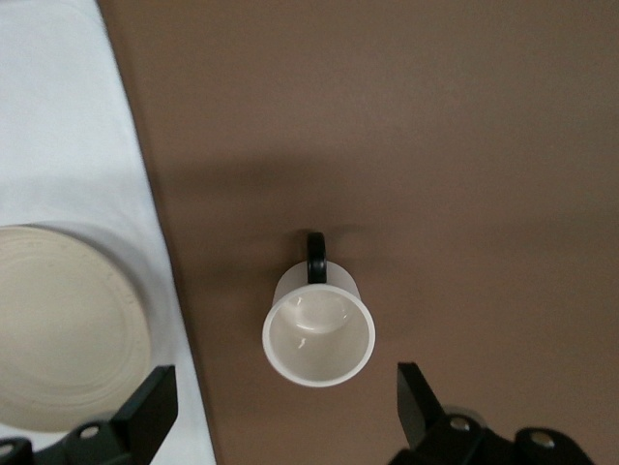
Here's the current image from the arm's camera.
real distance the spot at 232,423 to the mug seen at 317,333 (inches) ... 6.2
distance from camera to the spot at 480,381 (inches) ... 16.8
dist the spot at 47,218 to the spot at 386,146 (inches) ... 13.4
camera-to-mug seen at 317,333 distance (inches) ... 15.8
